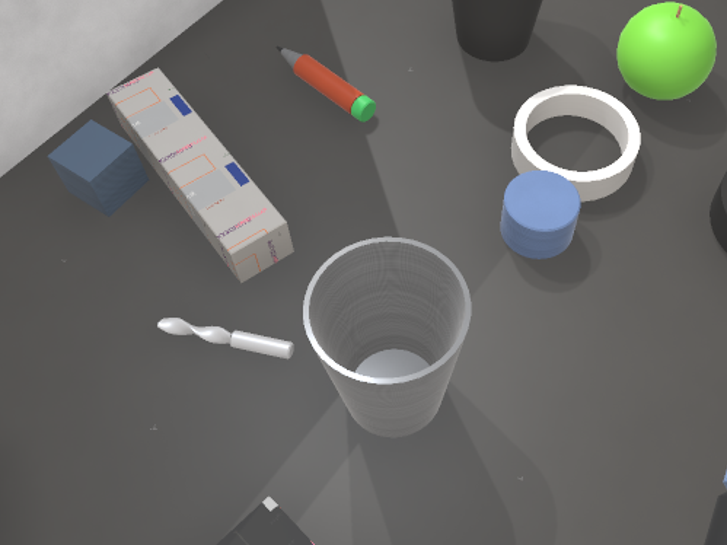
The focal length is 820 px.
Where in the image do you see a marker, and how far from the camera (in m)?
(329,85), 0.639 m

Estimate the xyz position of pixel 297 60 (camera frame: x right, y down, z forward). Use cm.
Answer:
(-5.1, -16.8, 65.5)

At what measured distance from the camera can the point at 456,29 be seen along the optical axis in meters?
0.669

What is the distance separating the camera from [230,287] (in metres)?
0.568

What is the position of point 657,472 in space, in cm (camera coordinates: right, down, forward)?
(17.7, 12.0, 47.9)

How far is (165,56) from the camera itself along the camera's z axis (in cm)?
69.0

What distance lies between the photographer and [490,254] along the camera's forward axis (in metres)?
0.569

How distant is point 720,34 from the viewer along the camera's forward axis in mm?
670

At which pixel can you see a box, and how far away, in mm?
(201, 175), 573 mm

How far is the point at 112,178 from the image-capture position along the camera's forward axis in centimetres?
58.8

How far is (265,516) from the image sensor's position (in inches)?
18.13

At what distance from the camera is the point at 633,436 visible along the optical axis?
1.615 ft
